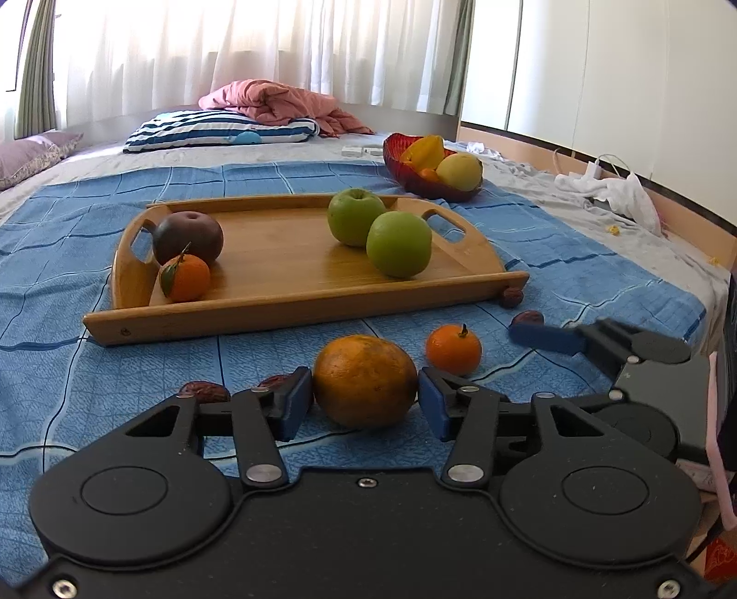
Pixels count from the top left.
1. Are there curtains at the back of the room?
Yes, there are.
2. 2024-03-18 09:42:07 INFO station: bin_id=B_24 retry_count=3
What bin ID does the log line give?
B_24
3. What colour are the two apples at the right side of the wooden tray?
They are green.
4. Can you tell how much farther the camera is from the red bowl located at [415, 178] than from the wooden tray located at [295, 277]? Use a full sentence.
Taking the wooden tray located at [295, 277] as the reference, the red bowl located at [415, 178] is farther away by 31.0 centimeters.
5. At what distance from the camera does the dark brown fruit located at [188, 237] appear? Use a full sentence.
The dark brown fruit located at [188, 237] is at a depth of 25.2 centimeters.
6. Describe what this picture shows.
A black robot gripper holds a round orange fruit over a bed with a blue cover, where a wooden tray, more fruit and a red bowl are laid out.
